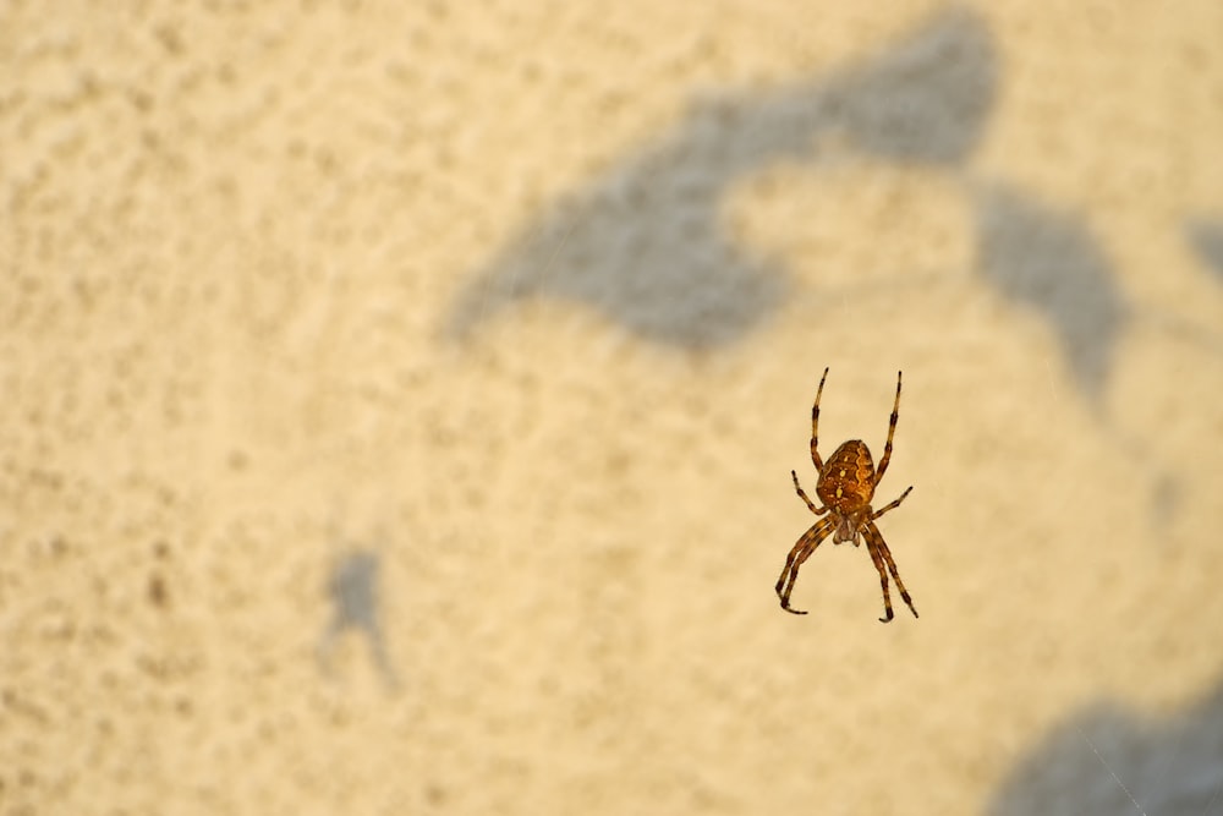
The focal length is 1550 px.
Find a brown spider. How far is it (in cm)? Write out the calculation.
Pixel: (845, 505)
Opposite edges: (806, 613), (826, 368)
Apparent span = √((826 - 806)² + (613 - 368)²) = 246 px
Real span ≈ 3.4 cm
Depth = focal length × real span / apparent span = 1550 × 3.4 / 246 = 21.4 cm
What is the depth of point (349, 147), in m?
0.27
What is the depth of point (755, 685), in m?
0.29
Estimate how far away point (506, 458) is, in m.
0.28
